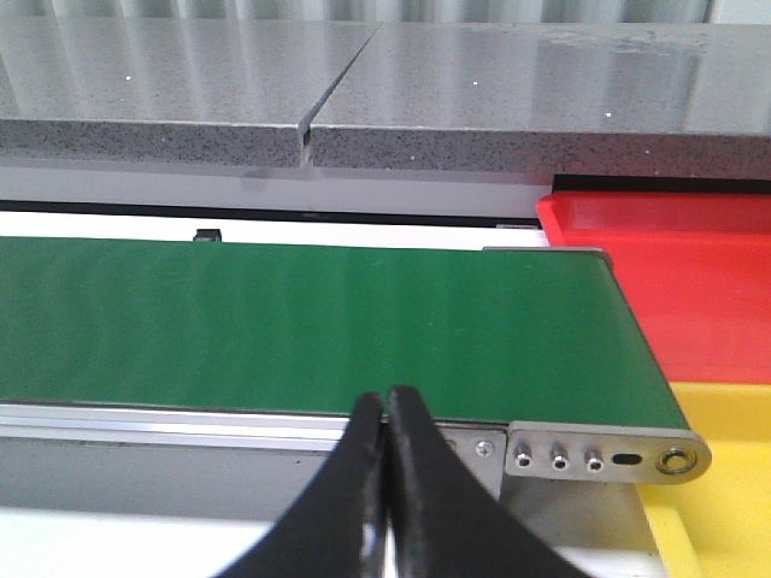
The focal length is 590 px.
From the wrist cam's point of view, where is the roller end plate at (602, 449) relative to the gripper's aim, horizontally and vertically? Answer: Correction is 86 millimetres right and 80 millimetres down.
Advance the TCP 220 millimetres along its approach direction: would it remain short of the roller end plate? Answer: No.
